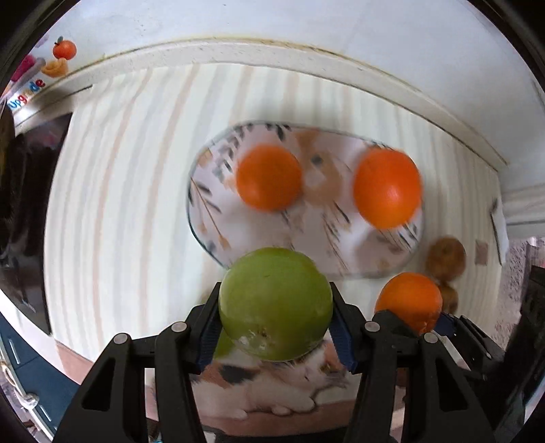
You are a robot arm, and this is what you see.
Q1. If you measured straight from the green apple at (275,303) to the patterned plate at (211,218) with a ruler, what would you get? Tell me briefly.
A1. They're about 14.2cm apart.

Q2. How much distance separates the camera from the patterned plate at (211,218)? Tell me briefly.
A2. Approximately 19.8cm.

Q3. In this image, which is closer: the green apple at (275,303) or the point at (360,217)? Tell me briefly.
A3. The green apple at (275,303), it seems.

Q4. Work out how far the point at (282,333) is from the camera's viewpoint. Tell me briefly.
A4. Estimated at 7.5cm.

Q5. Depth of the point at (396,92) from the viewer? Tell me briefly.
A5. The depth is 22.8cm.

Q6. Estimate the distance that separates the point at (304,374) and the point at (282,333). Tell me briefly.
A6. Roughly 20.1cm.

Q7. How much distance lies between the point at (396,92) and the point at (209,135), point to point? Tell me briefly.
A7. Roughly 28.3cm in a straight line.

